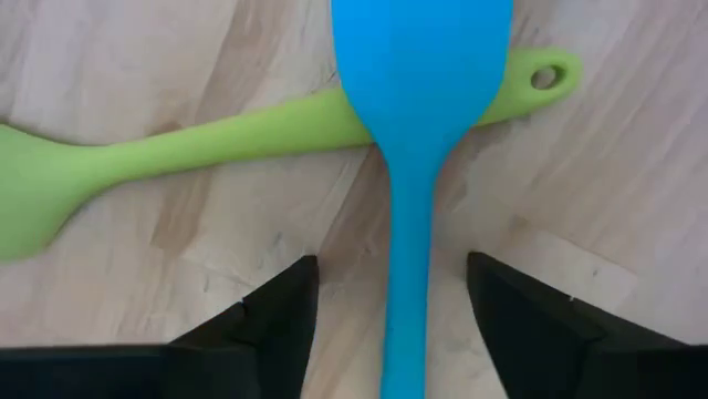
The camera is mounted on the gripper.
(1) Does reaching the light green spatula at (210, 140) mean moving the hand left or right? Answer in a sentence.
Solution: For alignment with the light green spatula at (210, 140), the direction of travel is left.
